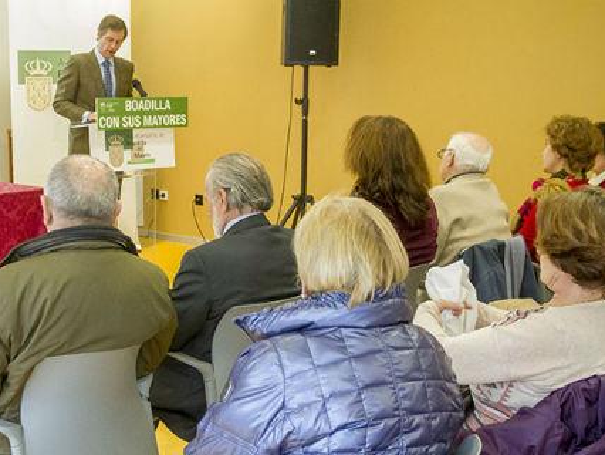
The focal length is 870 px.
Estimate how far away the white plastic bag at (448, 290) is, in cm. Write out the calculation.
Edges: (443, 266), (461, 333)
Real size ≈ 17.0 cm
Size in the image = sqrt((461 - 443)^2 + (333 - 266)^2) = 69 px
Distance from the camera = focal length * real size / size in the image = 870 * 17.0 / 69 = 214.3 cm
